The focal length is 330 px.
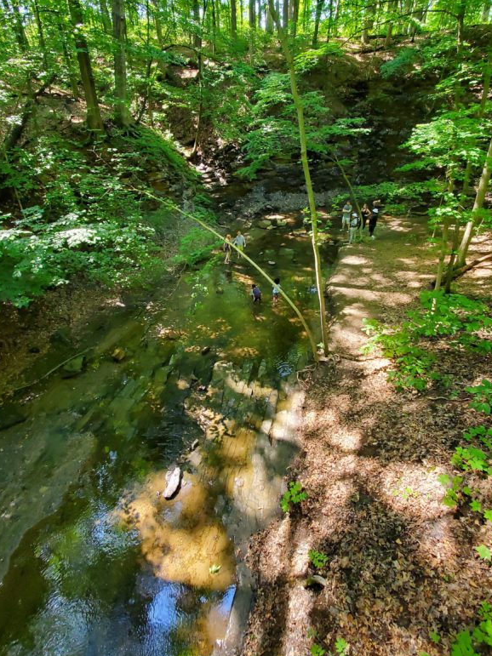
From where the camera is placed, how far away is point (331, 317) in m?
9.07

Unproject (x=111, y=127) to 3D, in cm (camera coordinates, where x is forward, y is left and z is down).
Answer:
(1312, 546, -822)

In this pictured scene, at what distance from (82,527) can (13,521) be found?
1.08 metres

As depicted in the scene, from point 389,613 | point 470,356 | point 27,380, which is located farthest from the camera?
point 27,380

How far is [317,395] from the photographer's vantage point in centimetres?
677

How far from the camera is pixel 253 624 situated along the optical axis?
13.1 ft

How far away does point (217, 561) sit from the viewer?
4.69 m

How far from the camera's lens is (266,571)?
4.41 m

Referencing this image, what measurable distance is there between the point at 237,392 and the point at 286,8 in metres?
28.7

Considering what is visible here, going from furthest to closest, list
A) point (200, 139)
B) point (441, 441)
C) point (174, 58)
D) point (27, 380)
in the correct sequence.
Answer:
point (200, 139)
point (174, 58)
point (27, 380)
point (441, 441)

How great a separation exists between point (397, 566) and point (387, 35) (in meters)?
27.5

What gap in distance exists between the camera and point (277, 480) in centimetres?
553

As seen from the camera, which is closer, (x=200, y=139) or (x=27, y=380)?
(x=27, y=380)

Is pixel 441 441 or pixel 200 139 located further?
pixel 200 139

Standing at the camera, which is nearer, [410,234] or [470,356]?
[470,356]

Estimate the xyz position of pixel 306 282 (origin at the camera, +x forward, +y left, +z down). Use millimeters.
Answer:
(11707, -2162, -1690)

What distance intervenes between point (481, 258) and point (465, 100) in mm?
13105

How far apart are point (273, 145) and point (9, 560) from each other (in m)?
16.3

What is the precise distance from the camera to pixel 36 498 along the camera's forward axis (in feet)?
18.1

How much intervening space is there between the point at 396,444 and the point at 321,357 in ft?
9.50

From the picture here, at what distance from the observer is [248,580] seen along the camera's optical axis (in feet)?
14.5

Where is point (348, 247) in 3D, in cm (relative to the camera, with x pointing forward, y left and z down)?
(1358, -430, -343)

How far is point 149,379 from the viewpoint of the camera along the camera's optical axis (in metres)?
7.71
